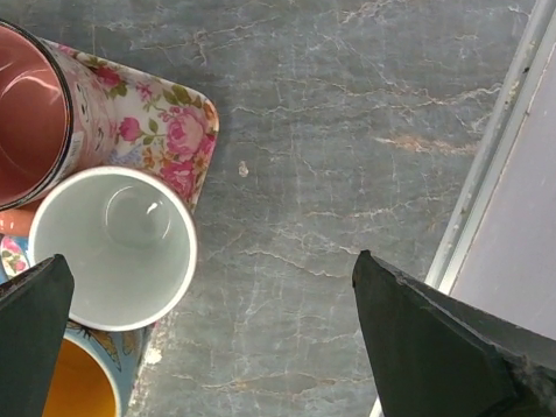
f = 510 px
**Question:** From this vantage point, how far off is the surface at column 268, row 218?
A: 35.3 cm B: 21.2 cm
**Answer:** A

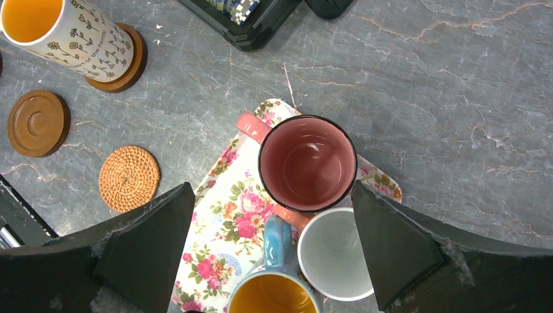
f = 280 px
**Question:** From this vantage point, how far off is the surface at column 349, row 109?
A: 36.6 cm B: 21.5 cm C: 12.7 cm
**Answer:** A

